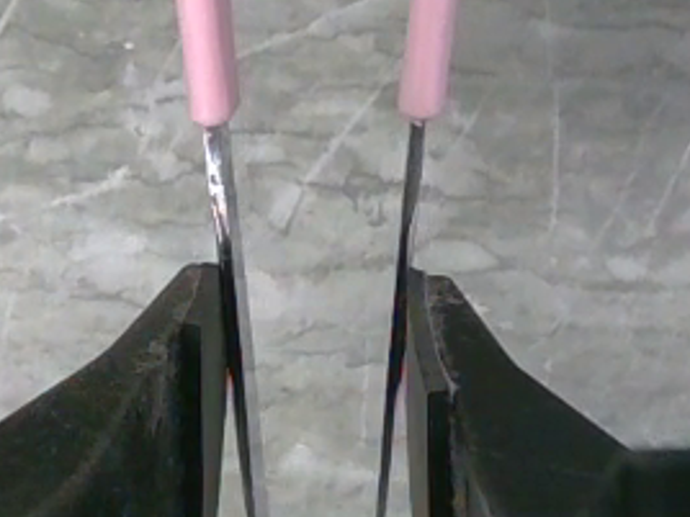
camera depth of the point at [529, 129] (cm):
25.2
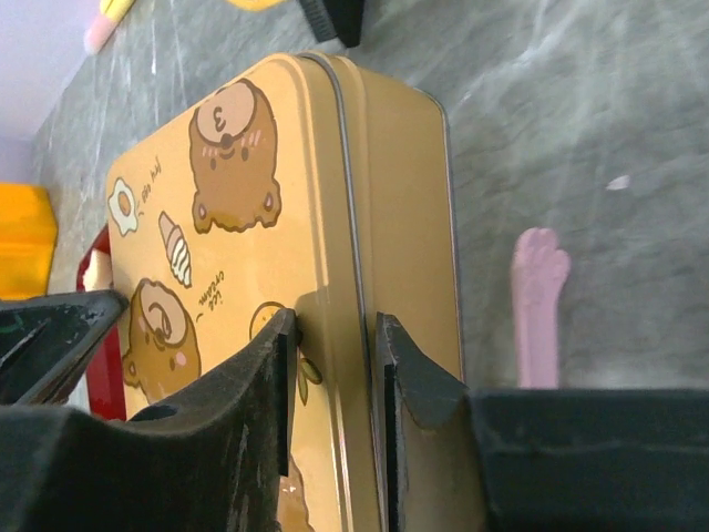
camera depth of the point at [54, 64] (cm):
56.0
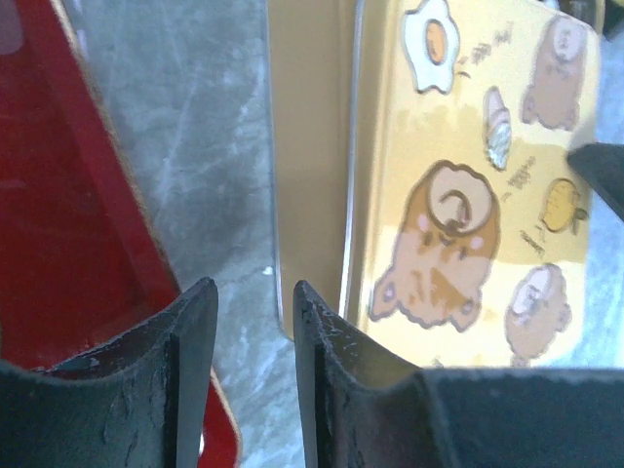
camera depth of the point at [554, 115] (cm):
22.0
